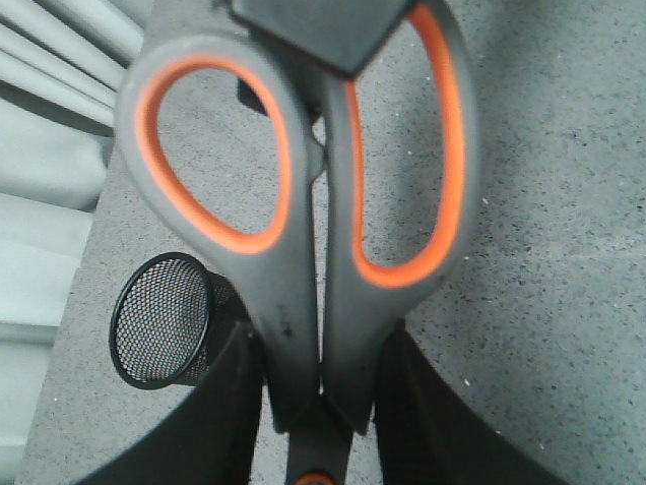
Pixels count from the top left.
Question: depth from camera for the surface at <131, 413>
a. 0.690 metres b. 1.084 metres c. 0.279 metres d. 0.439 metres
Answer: d

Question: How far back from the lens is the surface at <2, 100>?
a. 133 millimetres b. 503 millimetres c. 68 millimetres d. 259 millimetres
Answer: b

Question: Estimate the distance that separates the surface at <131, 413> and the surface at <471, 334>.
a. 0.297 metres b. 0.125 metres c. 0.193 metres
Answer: a

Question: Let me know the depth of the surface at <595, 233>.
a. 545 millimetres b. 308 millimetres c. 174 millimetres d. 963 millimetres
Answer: b

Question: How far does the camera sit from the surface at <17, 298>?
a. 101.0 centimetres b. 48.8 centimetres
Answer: b

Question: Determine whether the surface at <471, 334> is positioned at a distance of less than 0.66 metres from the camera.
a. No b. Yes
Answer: b

